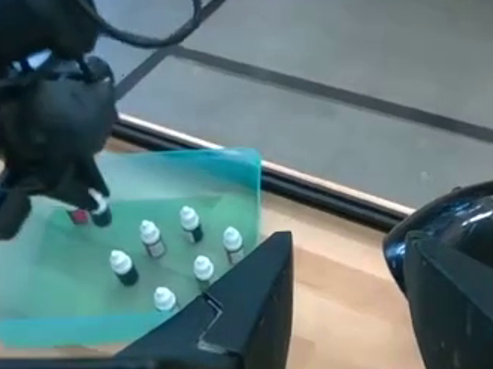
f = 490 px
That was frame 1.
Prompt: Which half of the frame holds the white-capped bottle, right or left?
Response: Left.

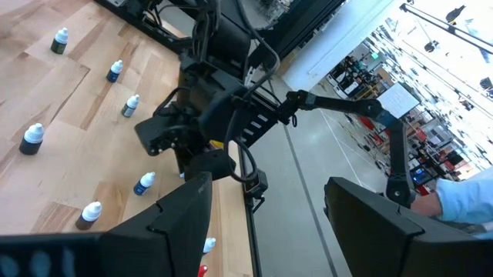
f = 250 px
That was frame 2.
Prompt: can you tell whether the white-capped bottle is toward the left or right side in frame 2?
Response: Left.

